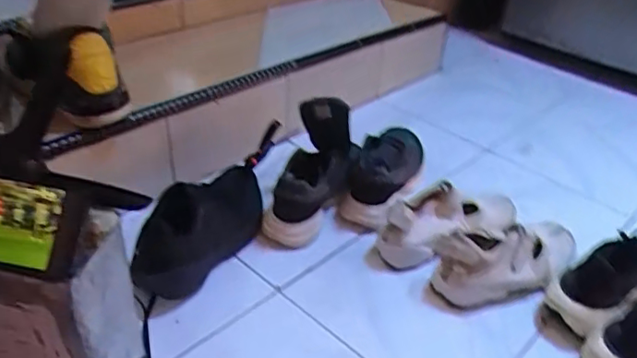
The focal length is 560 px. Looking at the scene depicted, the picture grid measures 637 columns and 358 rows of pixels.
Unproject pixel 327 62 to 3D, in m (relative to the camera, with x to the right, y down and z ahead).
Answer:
(0.018, -0.244, 1.176)

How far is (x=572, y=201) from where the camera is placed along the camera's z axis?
1037mm

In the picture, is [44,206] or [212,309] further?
[212,309]

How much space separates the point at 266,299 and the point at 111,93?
1.156 feet

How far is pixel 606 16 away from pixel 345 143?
3.392 feet

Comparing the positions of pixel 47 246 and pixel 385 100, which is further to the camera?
pixel 385 100

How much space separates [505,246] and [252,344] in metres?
0.388

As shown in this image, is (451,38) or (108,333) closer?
(108,333)

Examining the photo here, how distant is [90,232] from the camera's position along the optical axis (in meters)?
0.521

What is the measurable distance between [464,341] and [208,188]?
16.40 inches

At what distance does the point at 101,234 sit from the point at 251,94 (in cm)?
50.7

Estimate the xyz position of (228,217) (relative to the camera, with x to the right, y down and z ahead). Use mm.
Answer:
(-133, 57, 834)

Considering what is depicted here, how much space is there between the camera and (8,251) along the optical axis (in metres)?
0.489

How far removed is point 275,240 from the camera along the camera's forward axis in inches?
34.59

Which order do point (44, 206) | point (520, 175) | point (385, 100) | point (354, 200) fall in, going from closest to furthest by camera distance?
point (44, 206) < point (354, 200) < point (520, 175) < point (385, 100)

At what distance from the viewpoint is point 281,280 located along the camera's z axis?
836 mm

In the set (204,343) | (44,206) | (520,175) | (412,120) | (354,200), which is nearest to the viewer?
(44,206)

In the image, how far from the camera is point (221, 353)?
2.291 feet

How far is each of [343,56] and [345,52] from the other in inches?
0.62

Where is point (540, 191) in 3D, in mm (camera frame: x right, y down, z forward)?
(421, 24, 1068)

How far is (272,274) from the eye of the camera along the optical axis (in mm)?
835

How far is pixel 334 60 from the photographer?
119.4cm

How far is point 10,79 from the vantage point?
0.822 m
